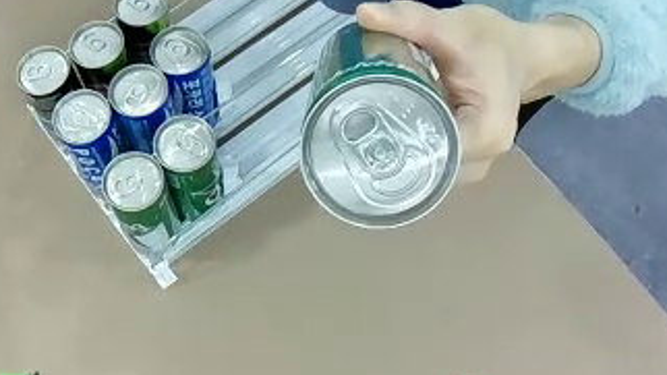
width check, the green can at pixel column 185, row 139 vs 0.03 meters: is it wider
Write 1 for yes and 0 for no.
1
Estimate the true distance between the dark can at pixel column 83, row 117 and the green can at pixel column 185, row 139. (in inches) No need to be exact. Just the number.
4
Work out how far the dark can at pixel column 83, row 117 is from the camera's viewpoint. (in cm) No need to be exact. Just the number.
62
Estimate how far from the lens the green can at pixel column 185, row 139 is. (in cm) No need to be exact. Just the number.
61
